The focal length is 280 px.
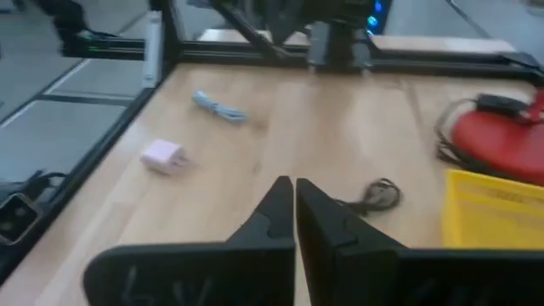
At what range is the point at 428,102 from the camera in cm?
49.0

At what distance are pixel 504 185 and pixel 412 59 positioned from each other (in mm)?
363

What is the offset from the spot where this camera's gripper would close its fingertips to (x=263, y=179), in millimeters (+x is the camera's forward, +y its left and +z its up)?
(261, 22, -18)

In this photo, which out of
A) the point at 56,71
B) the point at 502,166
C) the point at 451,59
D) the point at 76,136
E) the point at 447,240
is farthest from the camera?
the point at 56,71

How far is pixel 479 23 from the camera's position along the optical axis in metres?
2.84

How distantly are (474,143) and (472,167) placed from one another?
0.122 feet

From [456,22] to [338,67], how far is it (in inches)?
125.28

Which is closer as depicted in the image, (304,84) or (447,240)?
(447,240)

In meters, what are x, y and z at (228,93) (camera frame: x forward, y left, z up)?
(0.519, 0.081, 0.111)

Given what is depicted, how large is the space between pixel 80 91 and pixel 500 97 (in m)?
2.57

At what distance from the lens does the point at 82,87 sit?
2.20 metres

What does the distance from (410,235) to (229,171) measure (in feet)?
0.77

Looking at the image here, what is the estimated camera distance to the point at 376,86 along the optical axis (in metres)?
0.53

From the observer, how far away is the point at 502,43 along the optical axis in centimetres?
62.5

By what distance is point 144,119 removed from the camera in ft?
1.54

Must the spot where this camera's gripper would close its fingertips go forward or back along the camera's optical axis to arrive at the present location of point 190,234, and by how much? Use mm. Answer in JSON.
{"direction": "forward", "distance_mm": 206}

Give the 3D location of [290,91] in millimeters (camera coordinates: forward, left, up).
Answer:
(523, -36, 116)

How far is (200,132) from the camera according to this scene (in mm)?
442

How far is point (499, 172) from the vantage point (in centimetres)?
35.2

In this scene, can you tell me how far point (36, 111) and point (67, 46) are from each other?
182.4 cm

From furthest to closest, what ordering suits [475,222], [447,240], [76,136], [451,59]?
1. [76,136]
2. [451,59]
3. [475,222]
4. [447,240]

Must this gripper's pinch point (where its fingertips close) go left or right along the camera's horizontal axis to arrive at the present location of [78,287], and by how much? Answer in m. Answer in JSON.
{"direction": "left", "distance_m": 0.037}

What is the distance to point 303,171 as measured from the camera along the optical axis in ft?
1.25

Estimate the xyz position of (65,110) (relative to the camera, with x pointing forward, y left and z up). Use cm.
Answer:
(198.1, 149.2, 30.9)

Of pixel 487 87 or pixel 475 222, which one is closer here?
pixel 475 222

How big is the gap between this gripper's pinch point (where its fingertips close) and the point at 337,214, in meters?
0.04
